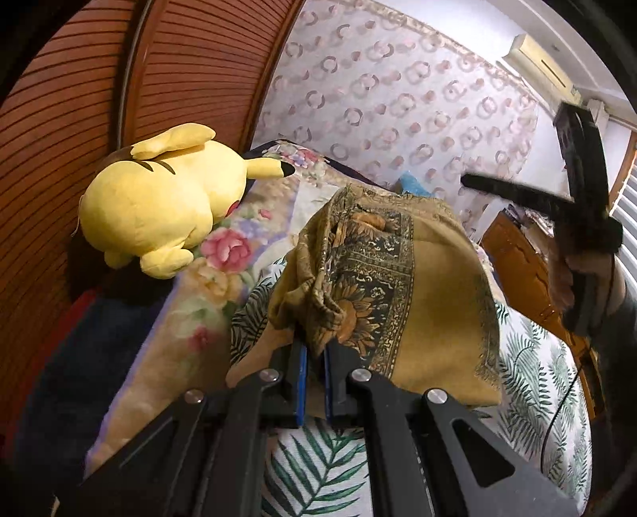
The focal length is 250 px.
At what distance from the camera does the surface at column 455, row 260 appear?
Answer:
Roughly 7.0 in.
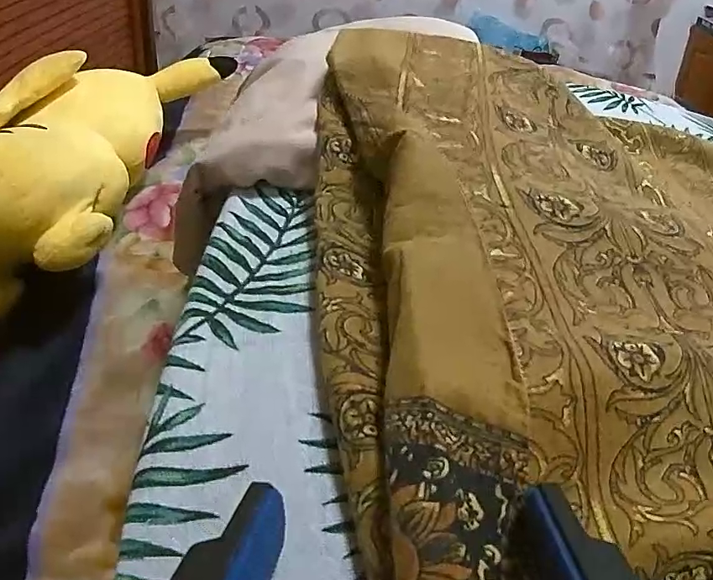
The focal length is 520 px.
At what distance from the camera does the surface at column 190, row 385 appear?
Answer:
Roughly 6.3 in.
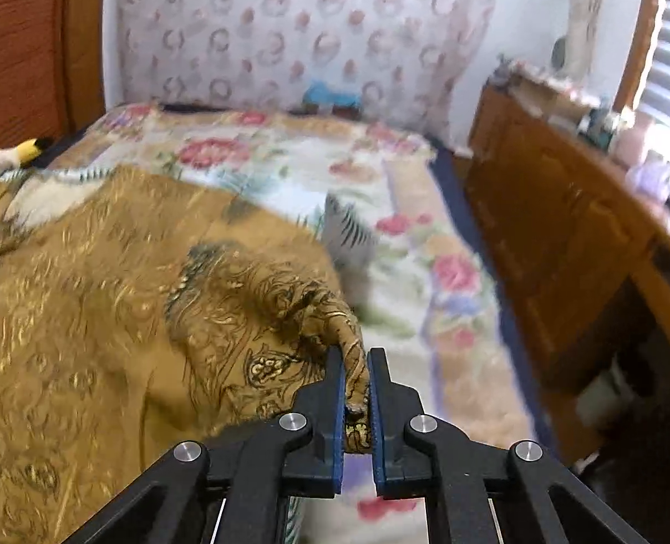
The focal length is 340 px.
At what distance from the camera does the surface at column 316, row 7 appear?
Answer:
Roughly 59.0 in.
